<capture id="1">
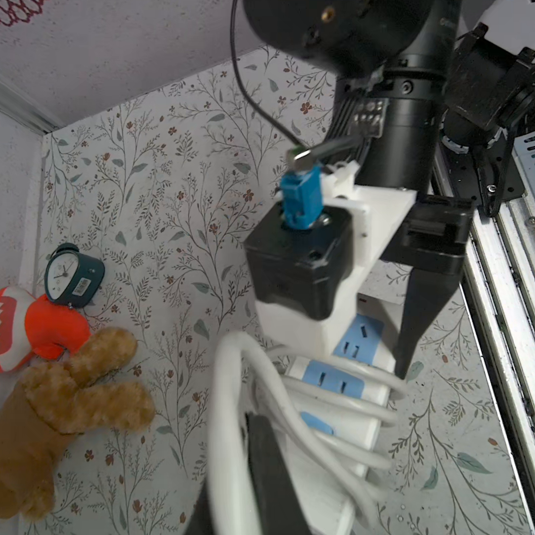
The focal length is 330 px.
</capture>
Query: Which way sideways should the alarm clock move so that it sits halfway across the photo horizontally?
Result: Right
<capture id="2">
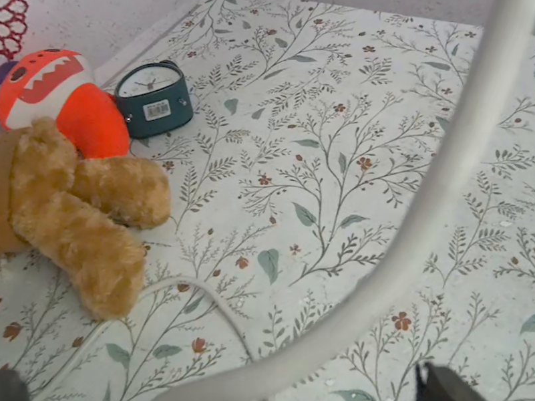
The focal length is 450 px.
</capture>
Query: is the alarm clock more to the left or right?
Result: Left
